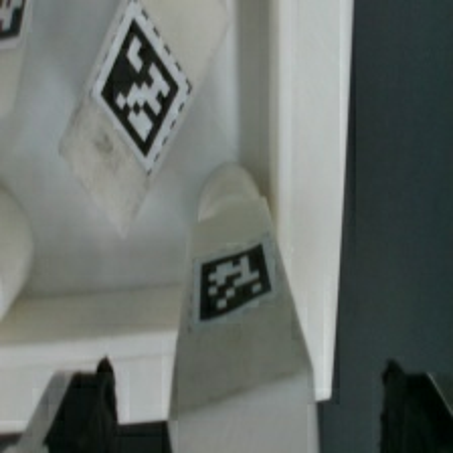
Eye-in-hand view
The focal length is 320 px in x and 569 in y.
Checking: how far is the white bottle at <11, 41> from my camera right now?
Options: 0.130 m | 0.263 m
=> 0.130 m
